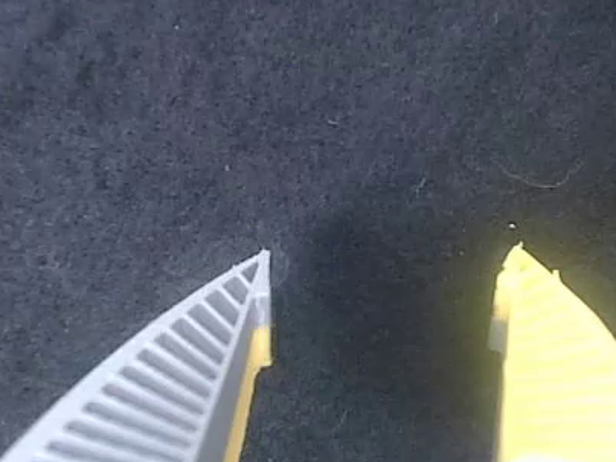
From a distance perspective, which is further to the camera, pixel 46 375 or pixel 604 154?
pixel 46 375

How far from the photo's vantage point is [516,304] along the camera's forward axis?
113 mm

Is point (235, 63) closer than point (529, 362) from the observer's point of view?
No

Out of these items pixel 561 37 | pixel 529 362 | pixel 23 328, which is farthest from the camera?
pixel 23 328

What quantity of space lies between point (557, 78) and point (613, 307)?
0.155 ft

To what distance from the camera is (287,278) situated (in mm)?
139

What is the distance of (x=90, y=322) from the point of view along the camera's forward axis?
144 millimetres

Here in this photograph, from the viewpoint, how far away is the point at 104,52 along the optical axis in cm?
12.8

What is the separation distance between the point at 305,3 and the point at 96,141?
0.047m

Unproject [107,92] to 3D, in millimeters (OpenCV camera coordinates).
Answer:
(-37, -26, 130)

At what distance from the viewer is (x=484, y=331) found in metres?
0.139

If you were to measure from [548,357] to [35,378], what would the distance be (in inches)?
4.04

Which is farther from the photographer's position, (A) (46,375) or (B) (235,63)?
(A) (46,375)

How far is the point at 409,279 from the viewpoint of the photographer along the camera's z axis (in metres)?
0.137

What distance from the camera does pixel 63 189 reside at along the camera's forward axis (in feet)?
0.447

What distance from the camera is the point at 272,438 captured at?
149mm

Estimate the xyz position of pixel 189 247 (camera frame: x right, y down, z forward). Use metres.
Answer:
(-0.023, 0.003, 0.138)

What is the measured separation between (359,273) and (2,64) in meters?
0.077

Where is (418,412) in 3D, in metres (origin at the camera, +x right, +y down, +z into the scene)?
(0.023, 0.037, 0.146)

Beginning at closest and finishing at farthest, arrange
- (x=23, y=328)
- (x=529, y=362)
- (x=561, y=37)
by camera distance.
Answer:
(x=529, y=362) < (x=561, y=37) < (x=23, y=328)

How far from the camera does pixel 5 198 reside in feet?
0.451

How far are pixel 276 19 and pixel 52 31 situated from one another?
41mm
